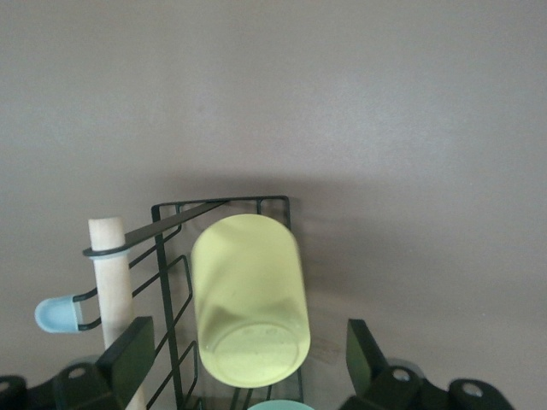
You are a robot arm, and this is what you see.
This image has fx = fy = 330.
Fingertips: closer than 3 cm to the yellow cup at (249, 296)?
Yep.

